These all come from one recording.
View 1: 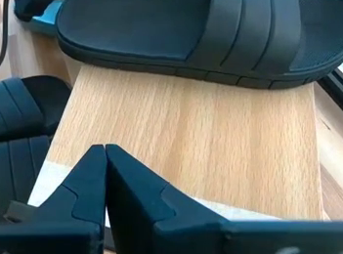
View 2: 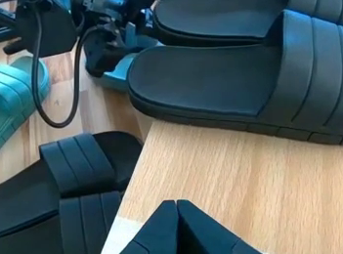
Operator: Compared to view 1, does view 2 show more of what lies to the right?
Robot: no
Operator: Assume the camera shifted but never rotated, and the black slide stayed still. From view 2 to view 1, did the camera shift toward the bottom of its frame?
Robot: yes
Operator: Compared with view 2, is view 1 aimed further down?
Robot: yes
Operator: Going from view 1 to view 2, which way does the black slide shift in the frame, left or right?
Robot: right
